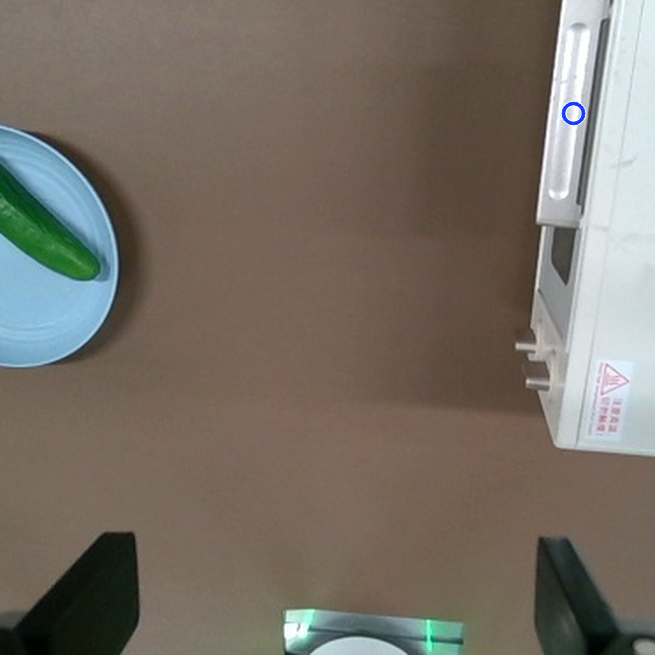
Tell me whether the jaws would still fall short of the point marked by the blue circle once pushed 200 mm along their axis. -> yes
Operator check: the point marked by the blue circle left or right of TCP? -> right
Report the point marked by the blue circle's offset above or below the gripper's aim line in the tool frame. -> up 133 mm
